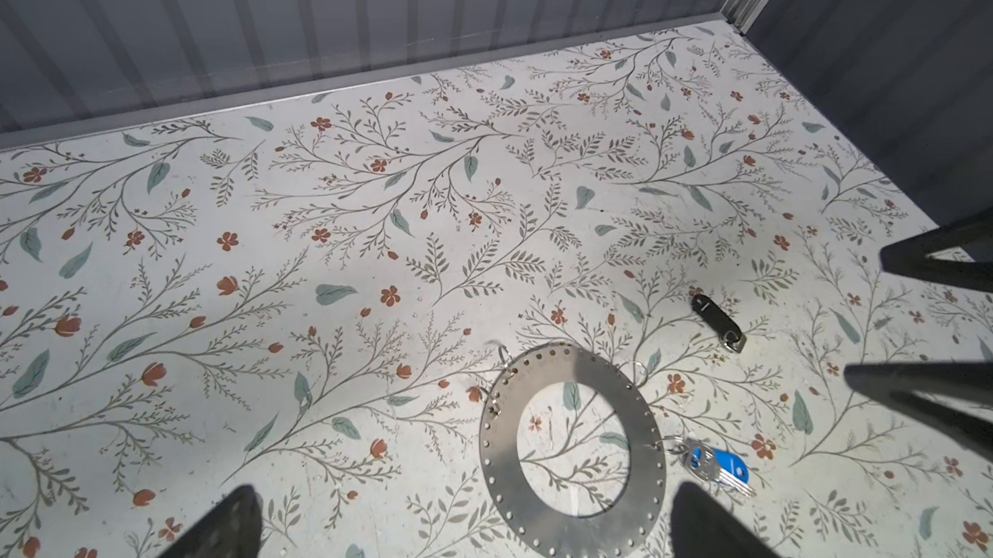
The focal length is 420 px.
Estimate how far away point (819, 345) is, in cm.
37.6
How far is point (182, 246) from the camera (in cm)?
34.0
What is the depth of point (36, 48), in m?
0.352
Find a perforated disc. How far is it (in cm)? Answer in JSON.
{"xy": [597, 538], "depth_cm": 28.1}
